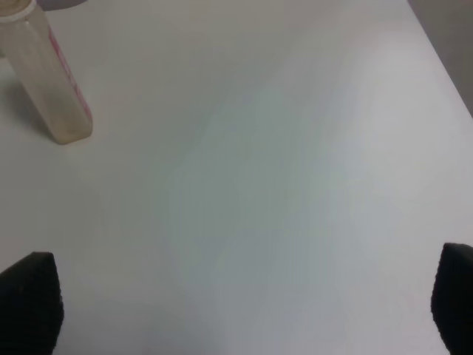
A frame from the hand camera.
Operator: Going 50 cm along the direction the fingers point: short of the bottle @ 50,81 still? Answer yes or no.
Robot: no
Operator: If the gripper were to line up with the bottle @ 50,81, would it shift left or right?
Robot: Hmm, left.
